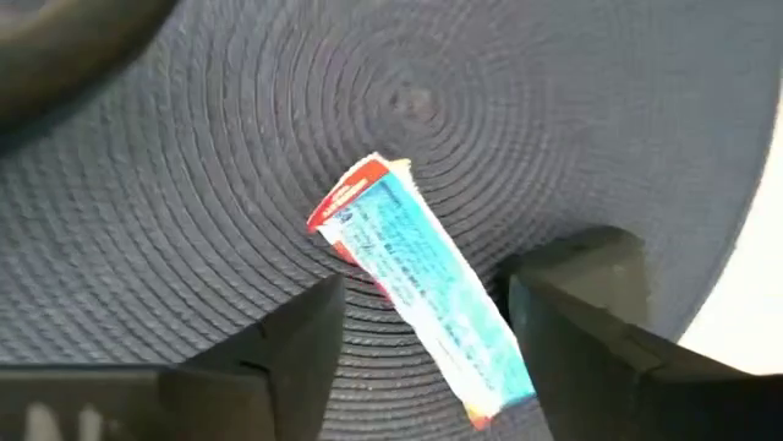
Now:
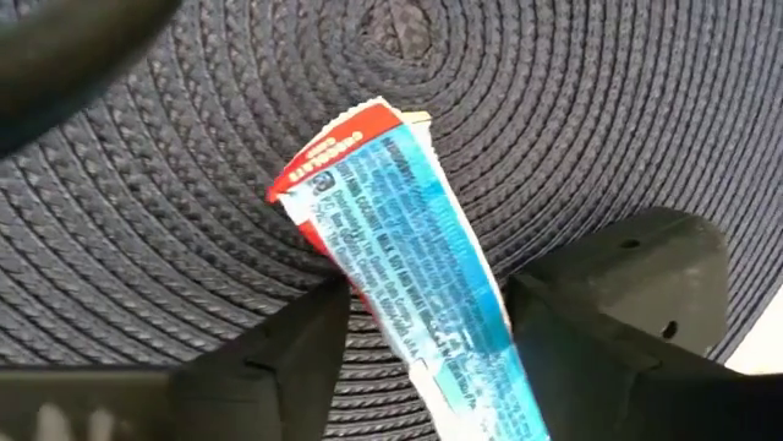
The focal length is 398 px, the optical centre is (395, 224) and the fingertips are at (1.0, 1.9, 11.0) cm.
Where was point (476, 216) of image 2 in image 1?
[468, 228]
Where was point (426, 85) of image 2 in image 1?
[432, 139]
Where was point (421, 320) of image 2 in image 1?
[420, 296]
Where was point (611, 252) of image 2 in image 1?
[565, 252]
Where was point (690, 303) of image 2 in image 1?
[620, 285]
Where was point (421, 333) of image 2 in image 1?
[423, 306]
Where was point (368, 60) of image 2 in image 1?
[395, 124]
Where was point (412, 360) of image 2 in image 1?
[418, 326]
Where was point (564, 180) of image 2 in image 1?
[533, 203]
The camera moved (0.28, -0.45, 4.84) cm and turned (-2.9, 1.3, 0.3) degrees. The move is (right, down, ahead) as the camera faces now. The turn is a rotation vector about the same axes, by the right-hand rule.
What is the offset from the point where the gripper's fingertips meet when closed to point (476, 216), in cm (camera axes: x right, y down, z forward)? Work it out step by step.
Match in image 1: (468, 228)
Lens distortion: small
Corrected for the turn = (468, 228) rotated by (2.9, -1.3, -0.3) degrees = (459, 208)
Parallax in x = 459 - 476 = -17 px
Pixels from centre = 459 - 395 = 64 px
Depth = (focal length * move right - pixels from centre * move ahead) / parallax = (398 * 0.28 - 64 * 4.84) / (-17) = (111.44 - 309.76) / (-17) = -198.32 / (-17) = 11.7 cm
Right of the camera = (x - centre x) * depth / focal length = (476 - 395) * 11.7 / 398 = 2.4 cm
Down from the camera = (y - centre y) * depth / focal length = (216 - 224) * 11.7 / 398 = -0.2 cm
From the fingertips = (right, down, depth) - fingertips = (2.4, -0.2, 11.7) - (1.0, 1.9, 11.0) = (1.4, -2.1, 0.7) cm
Between the fingers? maybe
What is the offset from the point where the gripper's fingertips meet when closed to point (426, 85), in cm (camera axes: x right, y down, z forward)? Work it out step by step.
Match in image 1: (432, 139)
Lens distortion: small
Corrected for the turn = (432, 139) rotated by (2.9, -1.3, -0.3) degrees = (423, 118)
Parallax in y = 118 - 85 = 33 px
Pixels from centre = 118 - 224 = -106 px
Depth = (focal length * move down - pixels from centre * move ahead) / parallax = (398 * (-0.45) - (-106) * 4.84) / 33 = (-179.1 - (-513.04)) / 33 = 333.94 / 33 = 10.1 cm
Right of the camera = (x - centre x) * depth / focal length = (426 - 395) * 10.1 / 398 = 0.8 cm
Down from the camera = (y - centre y) * depth / focal length = (85 - 224) * 10.1 / 398 = -3.5 cm
From the fingertips = (right, down, depth) - fingertips = (0.8, -3.5, 10.1) - (1.0, 1.9, 11.0) = (-0.2, -5.4, -0.9) cm
Between the fingers? no
